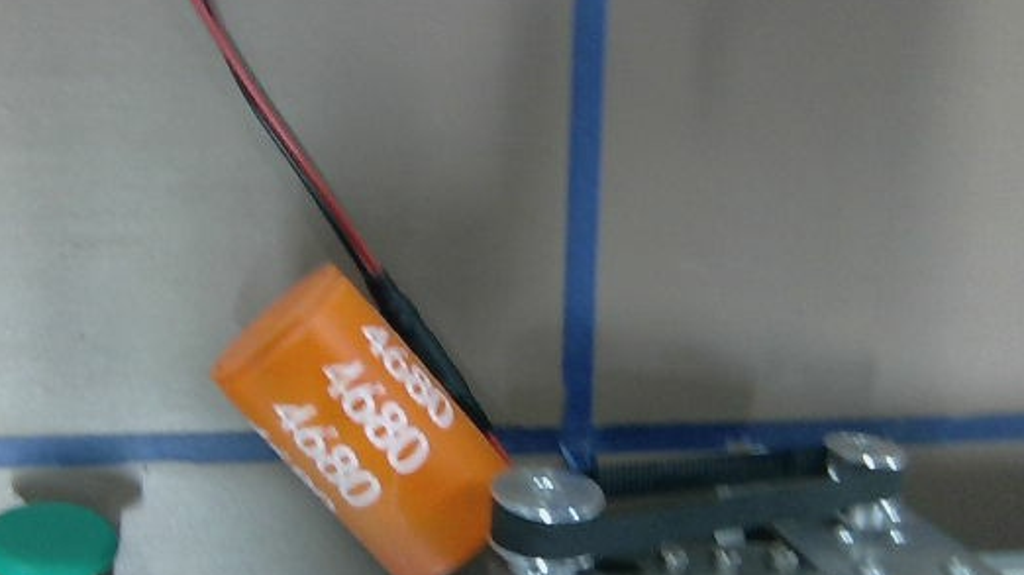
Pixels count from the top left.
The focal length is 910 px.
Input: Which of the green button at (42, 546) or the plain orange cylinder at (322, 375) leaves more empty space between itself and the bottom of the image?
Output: the plain orange cylinder
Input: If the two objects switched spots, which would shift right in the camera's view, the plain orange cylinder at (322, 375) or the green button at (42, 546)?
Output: the green button
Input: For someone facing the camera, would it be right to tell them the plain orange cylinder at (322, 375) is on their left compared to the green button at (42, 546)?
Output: yes
